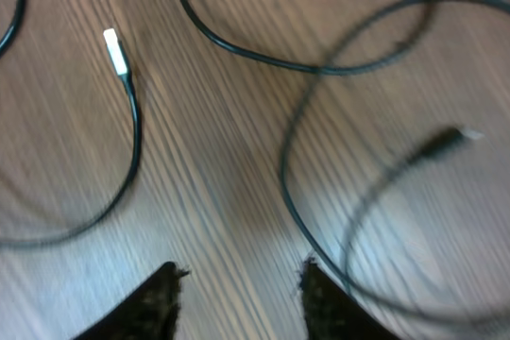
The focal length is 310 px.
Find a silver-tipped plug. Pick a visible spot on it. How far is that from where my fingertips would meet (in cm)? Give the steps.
Where the fingertips would meet: pixel (240, 279), depth ~ 9.5 cm
Silver-tipped plug: pixel (113, 43), depth ~ 20.5 cm
Ahead = object depth - fingertip depth = 20.5 - 9.5 = 11.0 cm
Right of the fingertips ~ -8.6 cm
Down from the fingertips ~ -11.9 cm
Distance = sqrt(ahead**2 + right**2 + down**2) = sqrt(11.0**2 + (-8.6)**2 + (-11.9)**2) = 18.3 cm
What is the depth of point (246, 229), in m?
0.221
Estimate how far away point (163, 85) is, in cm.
22.5
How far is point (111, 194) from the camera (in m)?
0.231
